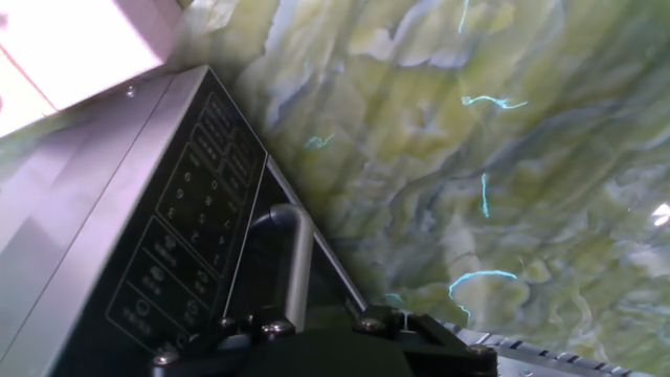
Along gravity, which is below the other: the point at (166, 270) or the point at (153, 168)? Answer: the point at (153, 168)
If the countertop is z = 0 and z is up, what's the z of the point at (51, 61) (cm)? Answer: 7.8 cm
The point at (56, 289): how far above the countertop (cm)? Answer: 19.7 cm
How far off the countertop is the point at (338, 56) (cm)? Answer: 0.0 cm
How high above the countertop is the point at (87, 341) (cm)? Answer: 21.6 cm
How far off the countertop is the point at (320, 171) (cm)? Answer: 0.0 cm
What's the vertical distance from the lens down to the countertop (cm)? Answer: 29.9 cm
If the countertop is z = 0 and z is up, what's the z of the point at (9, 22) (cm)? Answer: 7.9 cm
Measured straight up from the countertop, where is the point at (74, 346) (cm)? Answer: 22.1 cm
